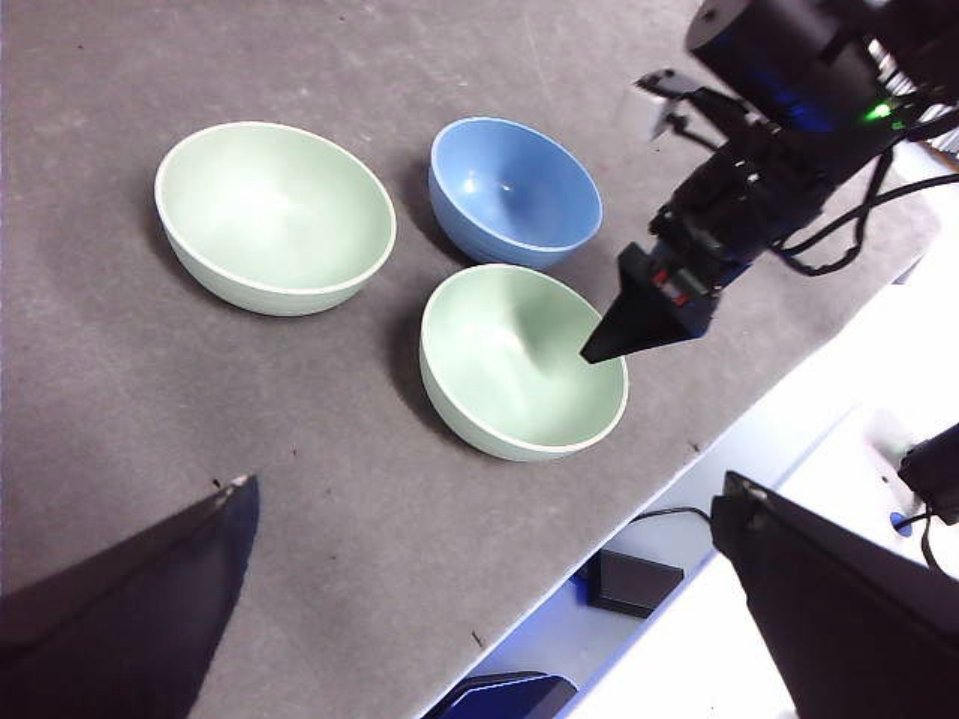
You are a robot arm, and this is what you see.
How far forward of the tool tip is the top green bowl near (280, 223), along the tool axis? The top green bowl near (280, 223) is 34.0cm ahead.
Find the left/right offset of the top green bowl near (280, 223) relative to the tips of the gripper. From here, 13.9cm left.
